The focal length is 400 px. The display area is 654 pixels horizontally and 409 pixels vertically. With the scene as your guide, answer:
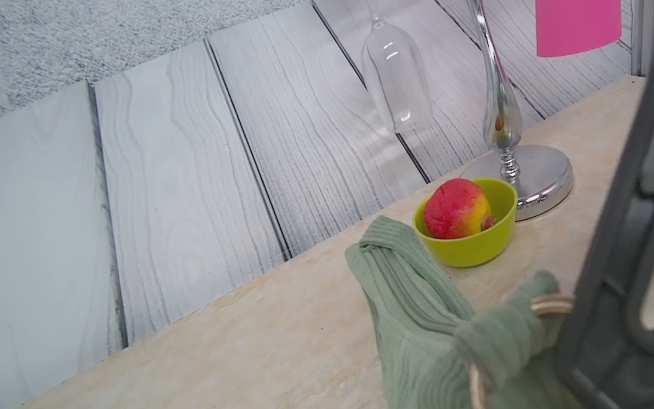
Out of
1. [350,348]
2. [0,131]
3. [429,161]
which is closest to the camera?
[350,348]

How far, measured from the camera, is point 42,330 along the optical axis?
1.713ft

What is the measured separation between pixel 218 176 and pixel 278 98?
0.116 m

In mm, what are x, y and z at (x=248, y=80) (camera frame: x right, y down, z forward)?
(-82, -131, 544)

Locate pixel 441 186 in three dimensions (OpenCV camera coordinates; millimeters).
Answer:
(117, -17, 400)

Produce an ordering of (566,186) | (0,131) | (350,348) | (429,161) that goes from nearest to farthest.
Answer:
(350,348)
(566,186)
(0,131)
(429,161)

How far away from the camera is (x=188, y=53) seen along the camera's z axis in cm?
53.0

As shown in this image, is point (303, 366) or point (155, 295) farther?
point (155, 295)

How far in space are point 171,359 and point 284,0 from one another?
401 mm

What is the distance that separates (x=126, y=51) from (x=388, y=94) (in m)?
0.284

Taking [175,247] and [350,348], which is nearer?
[350,348]

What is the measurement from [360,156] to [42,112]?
0.332 metres

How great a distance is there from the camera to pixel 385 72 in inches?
19.16

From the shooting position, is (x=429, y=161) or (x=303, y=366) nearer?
(x=303, y=366)

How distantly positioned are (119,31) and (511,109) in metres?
0.426

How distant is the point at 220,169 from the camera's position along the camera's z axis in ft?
1.802

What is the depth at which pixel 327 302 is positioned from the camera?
43.4 centimetres

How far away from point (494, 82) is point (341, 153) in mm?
223

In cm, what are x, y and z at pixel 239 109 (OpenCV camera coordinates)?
(-9.3, -10.0, 54.6)

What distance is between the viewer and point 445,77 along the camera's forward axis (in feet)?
1.922

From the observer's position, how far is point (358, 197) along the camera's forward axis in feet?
1.945

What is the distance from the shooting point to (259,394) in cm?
36.4

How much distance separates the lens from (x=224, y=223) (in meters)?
0.555
